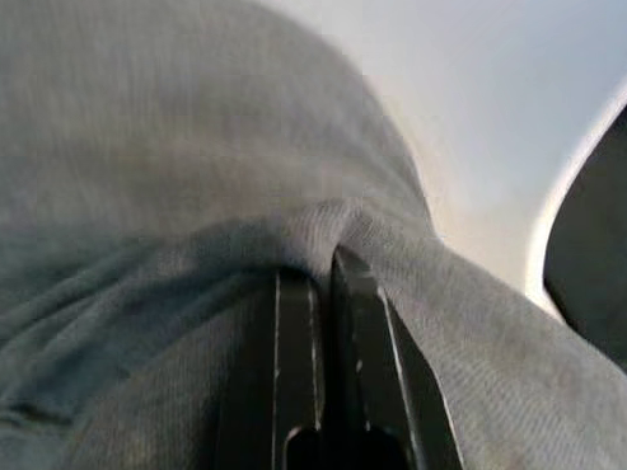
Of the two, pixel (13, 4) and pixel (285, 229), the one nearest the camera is pixel (285, 229).
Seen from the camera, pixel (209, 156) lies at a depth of 5.8 in.
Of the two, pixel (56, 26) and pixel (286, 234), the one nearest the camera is pixel (286, 234).
